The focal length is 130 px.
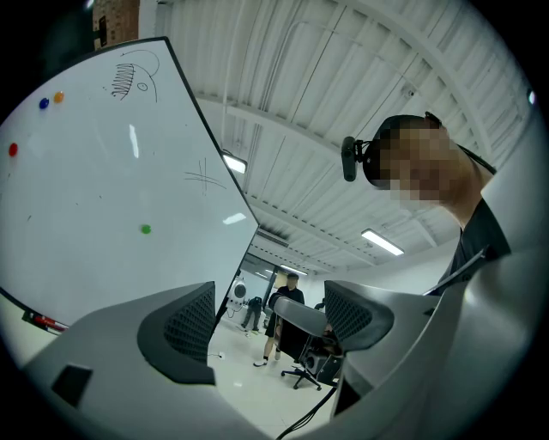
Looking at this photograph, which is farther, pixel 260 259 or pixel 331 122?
pixel 260 259

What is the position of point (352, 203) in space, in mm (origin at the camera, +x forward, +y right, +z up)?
(2009, 1358, 278)

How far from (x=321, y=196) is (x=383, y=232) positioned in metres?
1.625

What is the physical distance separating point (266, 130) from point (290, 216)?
1.883m

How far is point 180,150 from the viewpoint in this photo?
1.279ft

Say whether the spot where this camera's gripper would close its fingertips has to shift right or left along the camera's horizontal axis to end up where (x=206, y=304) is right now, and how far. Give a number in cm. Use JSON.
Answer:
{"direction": "left", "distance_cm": 5.2}

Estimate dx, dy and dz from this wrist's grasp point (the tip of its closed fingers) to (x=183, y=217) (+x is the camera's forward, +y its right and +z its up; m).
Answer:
(0.342, -0.366, 0.060)

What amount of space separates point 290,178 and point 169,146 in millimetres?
1901

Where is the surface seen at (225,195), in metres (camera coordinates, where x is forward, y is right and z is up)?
(0.653, -0.256, 0.126)

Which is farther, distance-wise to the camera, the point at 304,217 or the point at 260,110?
the point at 304,217

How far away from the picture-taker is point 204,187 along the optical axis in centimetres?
52.8

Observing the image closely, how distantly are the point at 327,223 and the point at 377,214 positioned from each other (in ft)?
3.328

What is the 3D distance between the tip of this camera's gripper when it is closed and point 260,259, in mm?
4938

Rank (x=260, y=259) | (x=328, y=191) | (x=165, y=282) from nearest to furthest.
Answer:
(x=165, y=282) < (x=328, y=191) < (x=260, y=259)

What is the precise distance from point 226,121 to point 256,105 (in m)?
0.527

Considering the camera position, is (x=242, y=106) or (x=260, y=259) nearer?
(x=242, y=106)

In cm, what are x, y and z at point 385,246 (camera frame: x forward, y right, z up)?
(193.6, 207.1, -49.6)

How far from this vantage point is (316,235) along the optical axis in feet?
9.674

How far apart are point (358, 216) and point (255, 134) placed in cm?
224.5

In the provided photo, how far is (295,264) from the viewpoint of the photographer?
4.765m

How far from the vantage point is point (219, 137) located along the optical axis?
1.698 metres

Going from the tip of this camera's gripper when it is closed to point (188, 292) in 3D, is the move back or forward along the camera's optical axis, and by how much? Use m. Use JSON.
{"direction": "back", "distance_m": 0.048}

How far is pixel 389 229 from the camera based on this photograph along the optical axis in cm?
209.9

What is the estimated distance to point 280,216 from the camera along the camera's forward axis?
2922 mm

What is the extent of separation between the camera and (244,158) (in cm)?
204.5

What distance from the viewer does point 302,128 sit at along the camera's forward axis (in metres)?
1.342

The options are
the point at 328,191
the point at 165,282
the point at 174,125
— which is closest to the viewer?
the point at 174,125
